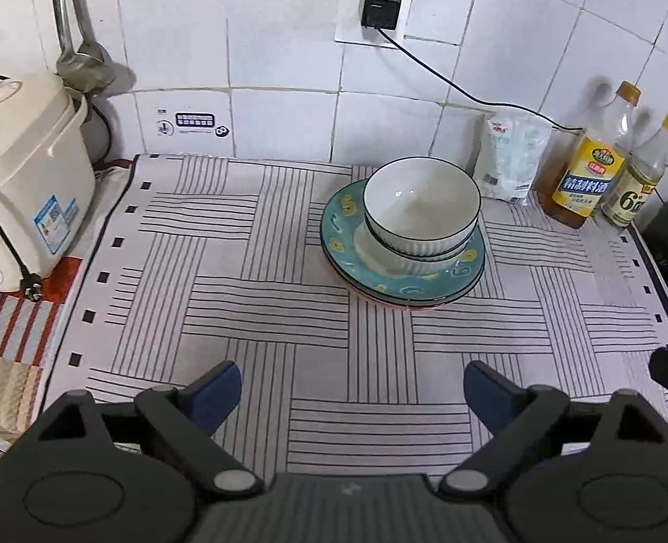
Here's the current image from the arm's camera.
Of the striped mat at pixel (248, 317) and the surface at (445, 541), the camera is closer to the surface at (445, 541).
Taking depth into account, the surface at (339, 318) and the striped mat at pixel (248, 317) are 10.3 centimetres apart.
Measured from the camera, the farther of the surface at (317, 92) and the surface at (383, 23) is the surface at (317, 92).
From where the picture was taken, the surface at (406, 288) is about 41.8 centimetres away.
